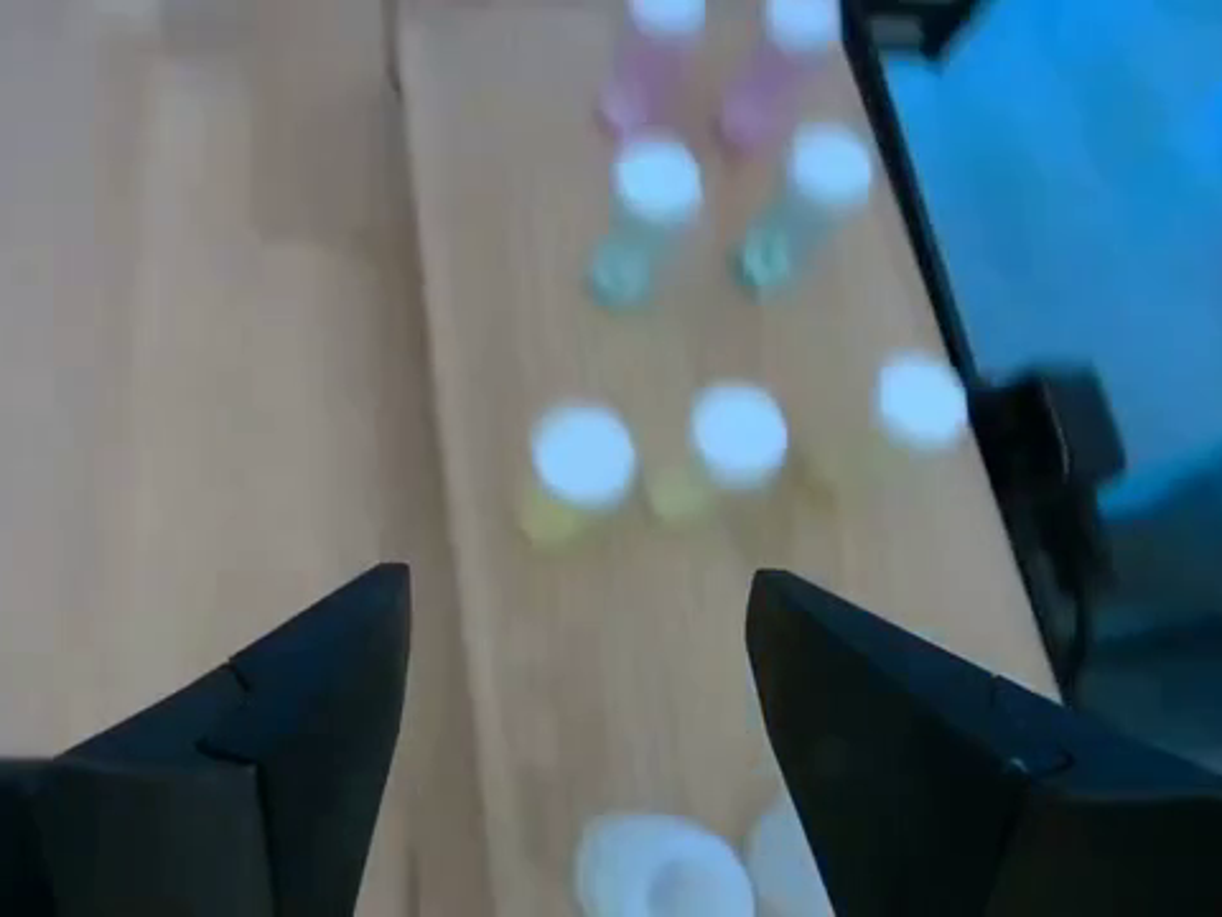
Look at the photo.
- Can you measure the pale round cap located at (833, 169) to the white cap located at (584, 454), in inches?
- The distance is about 5.1 inches.
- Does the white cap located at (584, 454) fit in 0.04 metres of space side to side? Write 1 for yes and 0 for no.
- 1
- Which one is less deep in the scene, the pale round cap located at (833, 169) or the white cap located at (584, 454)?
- That's the white cap.
